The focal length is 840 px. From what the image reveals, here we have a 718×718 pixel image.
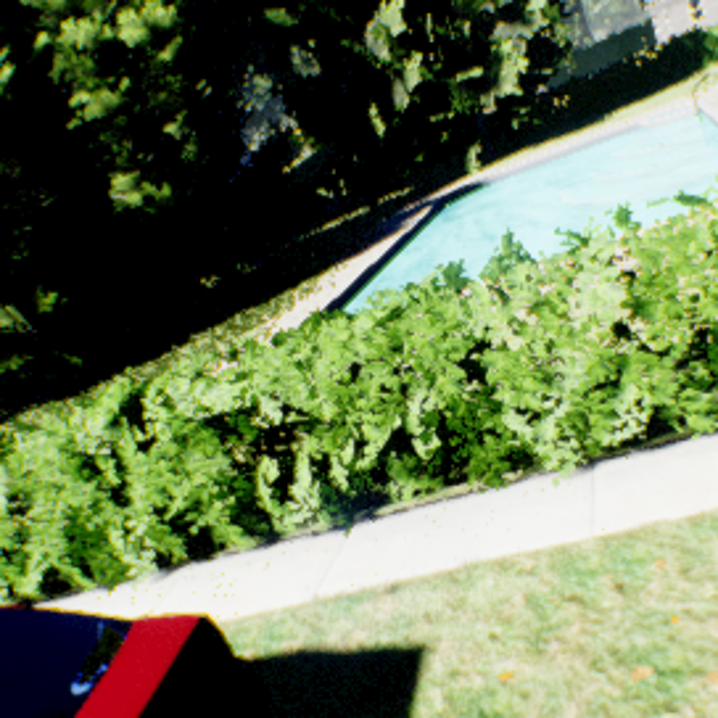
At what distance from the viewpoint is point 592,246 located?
6.23 metres

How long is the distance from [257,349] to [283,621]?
9.09 ft

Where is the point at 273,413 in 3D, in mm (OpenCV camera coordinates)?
(-694, 476, 7286)

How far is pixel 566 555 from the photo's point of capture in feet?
18.4

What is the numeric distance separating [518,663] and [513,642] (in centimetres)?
21

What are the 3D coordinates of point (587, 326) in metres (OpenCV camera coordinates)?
(1.74, -0.24, 6.24)

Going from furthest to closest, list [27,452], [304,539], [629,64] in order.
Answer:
[629,64] > [27,452] > [304,539]

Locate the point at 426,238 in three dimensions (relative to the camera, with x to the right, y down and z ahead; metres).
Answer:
(2.45, -4.08, 29.11)

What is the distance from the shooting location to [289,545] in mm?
7735

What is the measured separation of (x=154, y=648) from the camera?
14.4 ft

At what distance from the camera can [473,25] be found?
37.2 metres

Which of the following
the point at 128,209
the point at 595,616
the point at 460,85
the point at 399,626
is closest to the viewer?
the point at 595,616

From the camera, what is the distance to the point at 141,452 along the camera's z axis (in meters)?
7.93

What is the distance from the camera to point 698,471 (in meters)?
5.92

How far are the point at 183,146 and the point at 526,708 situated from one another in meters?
29.7

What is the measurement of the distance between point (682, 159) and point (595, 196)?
11.6ft

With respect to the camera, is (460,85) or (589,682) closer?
(589,682)

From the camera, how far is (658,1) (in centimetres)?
5865

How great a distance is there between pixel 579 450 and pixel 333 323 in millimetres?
2516

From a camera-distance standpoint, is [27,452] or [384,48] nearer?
[27,452]

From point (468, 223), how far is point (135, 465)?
27.6 m

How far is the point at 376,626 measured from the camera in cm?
579

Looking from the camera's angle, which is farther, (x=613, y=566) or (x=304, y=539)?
(x=304, y=539)
